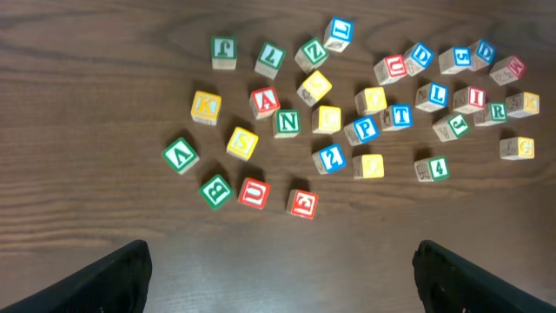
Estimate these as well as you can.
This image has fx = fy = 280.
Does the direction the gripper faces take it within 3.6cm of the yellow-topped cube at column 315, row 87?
No
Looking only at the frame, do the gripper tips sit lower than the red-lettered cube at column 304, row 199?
Yes
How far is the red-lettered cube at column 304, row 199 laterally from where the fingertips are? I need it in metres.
Right by 0.030m
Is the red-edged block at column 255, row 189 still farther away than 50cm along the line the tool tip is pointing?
No
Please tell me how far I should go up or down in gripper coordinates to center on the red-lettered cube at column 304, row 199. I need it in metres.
Down by 0.127m
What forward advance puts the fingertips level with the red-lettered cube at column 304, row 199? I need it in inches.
8.5in
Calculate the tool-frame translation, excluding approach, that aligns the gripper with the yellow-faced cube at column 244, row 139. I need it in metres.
Left by 0.042m / down by 0.058m
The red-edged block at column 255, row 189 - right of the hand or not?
No
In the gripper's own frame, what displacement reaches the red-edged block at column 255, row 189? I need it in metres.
Left by 0.028m / down by 0.110m / forward by 0.212m
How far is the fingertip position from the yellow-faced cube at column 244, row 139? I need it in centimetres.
25.2cm
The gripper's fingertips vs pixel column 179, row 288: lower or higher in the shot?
Higher
